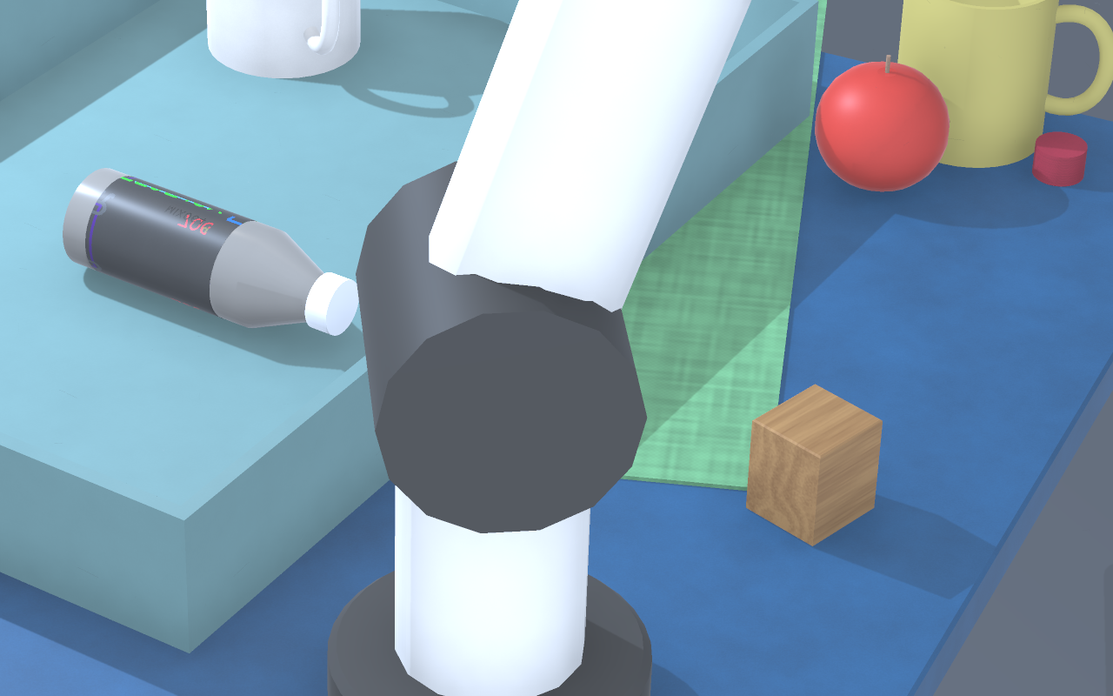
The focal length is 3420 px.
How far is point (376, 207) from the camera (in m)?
1.88
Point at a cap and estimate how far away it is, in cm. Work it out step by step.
Pixel: (1059, 158)
Endpoints: (1056, 186), (1062, 132)
Size in pixels = sqrt((1062 - 1056)^2 + (186 - 132)^2) = 54 px
True size: about 3.3 cm
Depth = focal length * true size / size in pixels = 3420 * 3.3 / 54 = 209.0 cm
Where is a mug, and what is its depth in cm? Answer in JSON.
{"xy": [996, 70], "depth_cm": 191.2}
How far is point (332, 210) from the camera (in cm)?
187.7
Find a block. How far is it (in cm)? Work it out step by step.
Pixel: (813, 464)
Endpoints: (805, 541), (820, 387)
Size in pixels = sqrt((820 - 805)^2 + (541 - 387)^2) = 155 px
True size: about 7.6 cm
Depth = focal length * true size / size in pixels = 3420 * 7.6 / 155 = 167.7 cm
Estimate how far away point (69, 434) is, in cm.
169.1
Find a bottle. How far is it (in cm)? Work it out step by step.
Pixel: (202, 256)
Endpoints: (193, 307), (229, 211)
Size in pixels = sqrt((229 - 193)^2 + (307 - 211)^2) = 103 px
True size: about 5.3 cm
Depth = focal length * true size / size in pixels = 3420 * 5.3 / 103 = 176.0 cm
